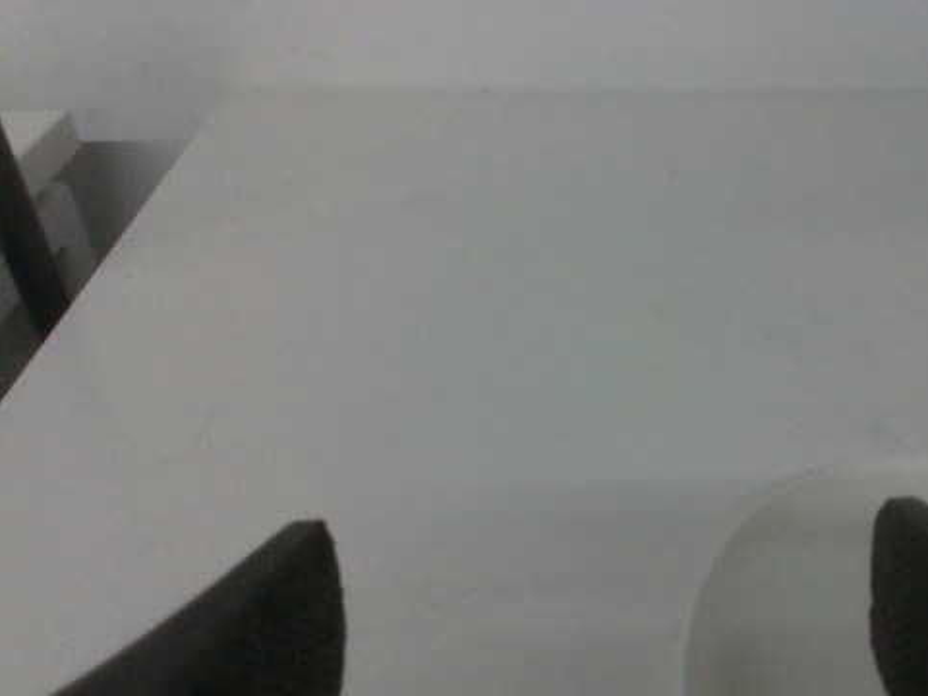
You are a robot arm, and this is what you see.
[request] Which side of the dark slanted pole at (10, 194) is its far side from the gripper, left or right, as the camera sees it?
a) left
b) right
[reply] a
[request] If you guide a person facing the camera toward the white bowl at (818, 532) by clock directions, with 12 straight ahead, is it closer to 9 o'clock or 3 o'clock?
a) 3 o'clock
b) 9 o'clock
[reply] b
